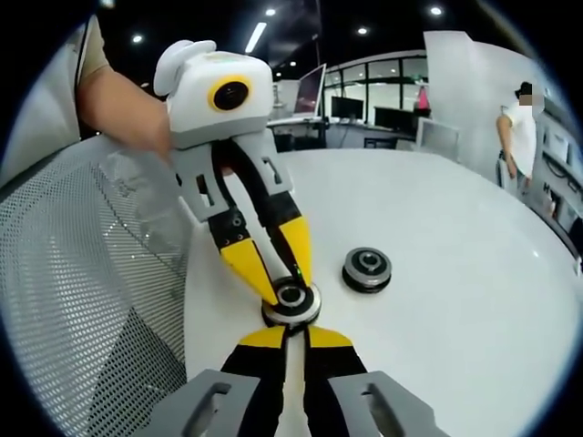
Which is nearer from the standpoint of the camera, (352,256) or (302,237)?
(302,237)

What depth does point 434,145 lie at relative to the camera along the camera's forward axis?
4.086 feet

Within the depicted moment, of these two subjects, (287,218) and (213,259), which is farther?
(213,259)

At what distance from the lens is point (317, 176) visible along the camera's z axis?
1.275 ft

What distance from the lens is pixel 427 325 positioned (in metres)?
0.114

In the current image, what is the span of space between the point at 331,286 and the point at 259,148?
0.124 meters

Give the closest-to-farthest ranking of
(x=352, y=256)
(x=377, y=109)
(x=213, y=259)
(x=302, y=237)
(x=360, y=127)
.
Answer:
(x=302, y=237) → (x=352, y=256) → (x=213, y=259) → (x=360, y=127) → (x=377, y=109)

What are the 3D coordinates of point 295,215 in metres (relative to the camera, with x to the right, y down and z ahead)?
(0.001, -0.011, 0.133)

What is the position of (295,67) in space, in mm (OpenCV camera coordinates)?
(38, -3775, 3272)

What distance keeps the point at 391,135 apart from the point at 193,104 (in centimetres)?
221.8

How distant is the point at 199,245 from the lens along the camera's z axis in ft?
0.682

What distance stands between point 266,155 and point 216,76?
70 mm

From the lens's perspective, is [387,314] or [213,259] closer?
[387,314]

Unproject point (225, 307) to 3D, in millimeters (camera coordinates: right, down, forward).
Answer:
(-56, 62, 141)

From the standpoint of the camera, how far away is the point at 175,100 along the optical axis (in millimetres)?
68

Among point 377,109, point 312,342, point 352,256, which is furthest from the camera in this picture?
point 377,109

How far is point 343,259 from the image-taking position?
0.605 feet

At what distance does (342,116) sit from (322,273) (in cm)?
258.1

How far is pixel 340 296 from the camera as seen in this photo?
0.487 ft

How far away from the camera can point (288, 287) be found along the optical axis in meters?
0.134

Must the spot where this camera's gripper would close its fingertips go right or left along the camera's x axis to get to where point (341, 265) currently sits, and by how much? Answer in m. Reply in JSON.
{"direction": "right", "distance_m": 0.041}

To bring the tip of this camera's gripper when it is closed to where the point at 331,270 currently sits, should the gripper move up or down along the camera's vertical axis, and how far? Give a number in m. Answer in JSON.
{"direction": "up", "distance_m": 0.025}

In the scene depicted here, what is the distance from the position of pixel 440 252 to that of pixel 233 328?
23.5 cm

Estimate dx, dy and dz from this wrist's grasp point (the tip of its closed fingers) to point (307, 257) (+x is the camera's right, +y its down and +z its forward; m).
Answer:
(0.005, -0.043, 0.007)

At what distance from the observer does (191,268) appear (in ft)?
0.580

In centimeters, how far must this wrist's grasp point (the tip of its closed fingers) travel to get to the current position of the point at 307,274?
3.2
